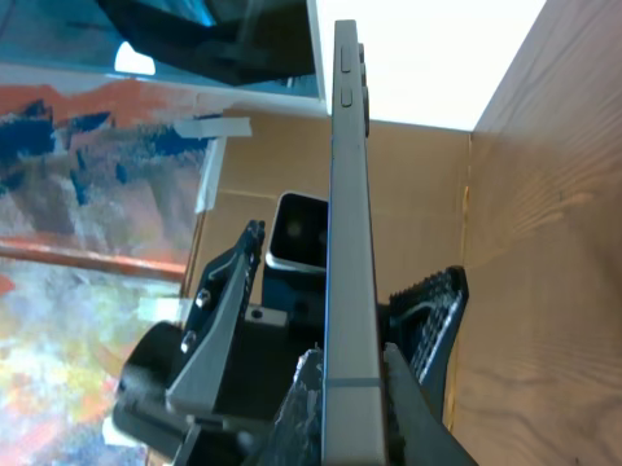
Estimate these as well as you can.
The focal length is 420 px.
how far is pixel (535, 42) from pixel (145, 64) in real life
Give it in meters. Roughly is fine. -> It comes to 1.00 meters.
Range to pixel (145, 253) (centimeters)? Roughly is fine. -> Looks like 103 centimeters.
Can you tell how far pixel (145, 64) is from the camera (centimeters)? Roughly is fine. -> The depth is 118 centimeters.
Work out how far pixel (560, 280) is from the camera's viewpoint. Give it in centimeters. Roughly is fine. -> It's 44 centimeters away.
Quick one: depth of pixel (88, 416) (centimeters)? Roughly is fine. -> 94 centimeters from the camera.
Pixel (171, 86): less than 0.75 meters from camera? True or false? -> False.
